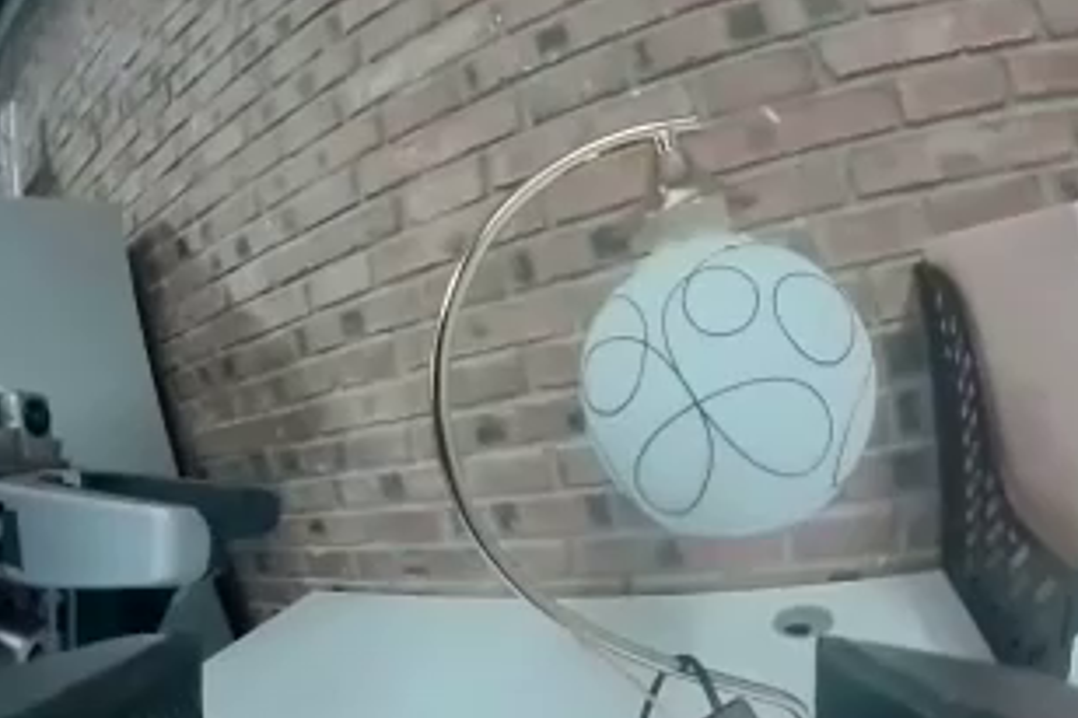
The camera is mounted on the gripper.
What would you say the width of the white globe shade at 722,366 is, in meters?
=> I'd put it at 0.115 m.
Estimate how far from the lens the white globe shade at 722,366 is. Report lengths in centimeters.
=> 17.6 cm, roughly.
